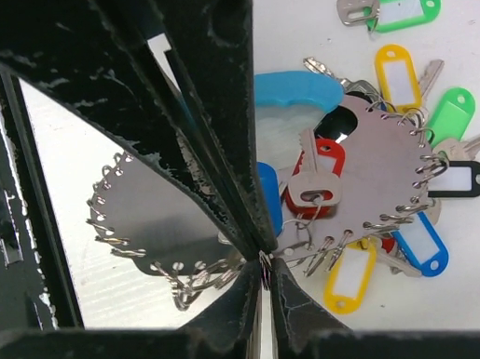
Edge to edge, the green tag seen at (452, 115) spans 21 mm.
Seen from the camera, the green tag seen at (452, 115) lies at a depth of 217 mm.
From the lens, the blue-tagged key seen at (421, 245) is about 213 mm away.
